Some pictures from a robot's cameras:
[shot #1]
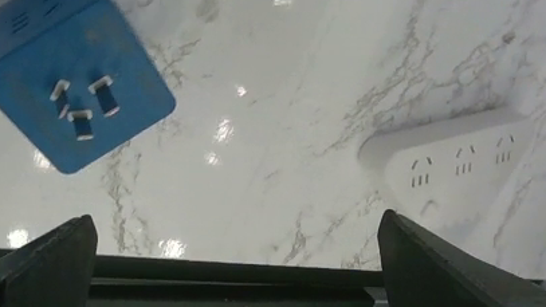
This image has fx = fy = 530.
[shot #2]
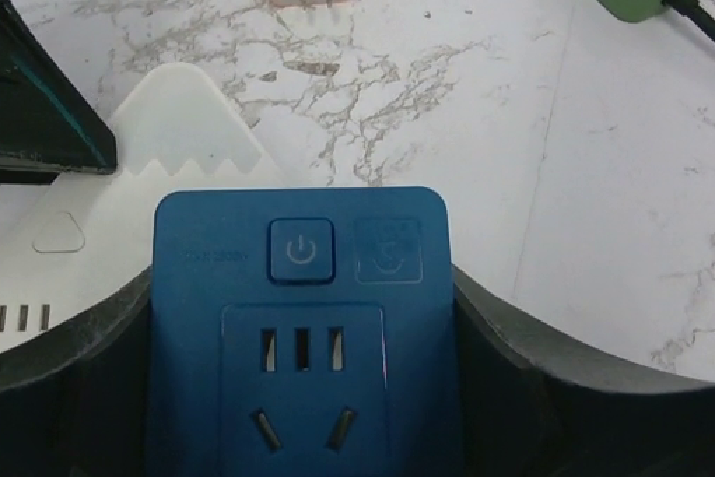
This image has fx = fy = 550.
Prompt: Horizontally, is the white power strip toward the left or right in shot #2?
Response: Left.

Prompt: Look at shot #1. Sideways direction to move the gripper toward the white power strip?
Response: Right.

